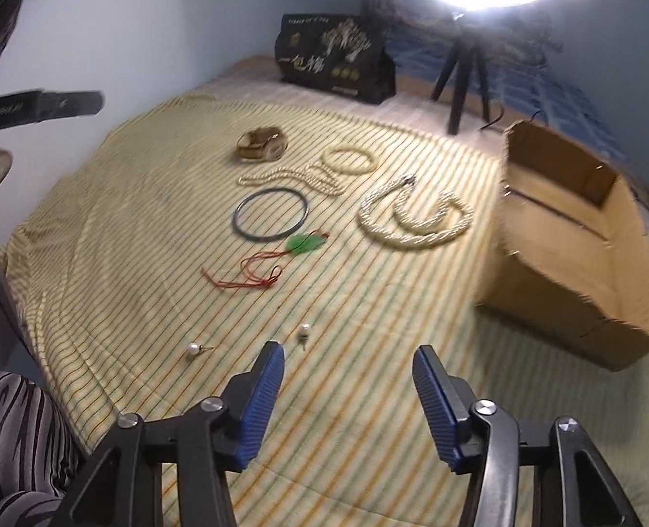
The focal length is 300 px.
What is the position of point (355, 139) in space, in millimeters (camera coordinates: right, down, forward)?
(37, -155, 348)

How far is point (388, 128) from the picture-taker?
0.360m

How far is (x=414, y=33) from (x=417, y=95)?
73.0 cm

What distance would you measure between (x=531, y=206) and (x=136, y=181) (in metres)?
0.479

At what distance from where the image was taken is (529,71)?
0.753 m

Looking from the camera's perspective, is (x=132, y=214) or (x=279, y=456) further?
(x=132, y=214)

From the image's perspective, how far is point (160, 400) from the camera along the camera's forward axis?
171 mm

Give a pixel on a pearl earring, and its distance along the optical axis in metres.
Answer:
(304, 333), 0.198 metres

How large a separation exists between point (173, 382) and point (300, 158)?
26.5 centimetres

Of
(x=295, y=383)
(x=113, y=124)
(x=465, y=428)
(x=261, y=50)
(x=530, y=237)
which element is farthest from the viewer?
(x=261, y=50)

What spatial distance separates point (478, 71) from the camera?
34.9 cm

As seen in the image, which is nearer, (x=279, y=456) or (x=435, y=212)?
(x=279, y=456)

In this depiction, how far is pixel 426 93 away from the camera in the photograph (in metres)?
0.472

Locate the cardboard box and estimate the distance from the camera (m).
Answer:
[580,263], 0.213 m

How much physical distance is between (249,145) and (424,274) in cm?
24.4

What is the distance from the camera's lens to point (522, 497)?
0.367ft

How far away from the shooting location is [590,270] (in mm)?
208

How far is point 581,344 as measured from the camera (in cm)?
15.3

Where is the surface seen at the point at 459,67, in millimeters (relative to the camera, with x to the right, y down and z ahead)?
(187, -286, 329)
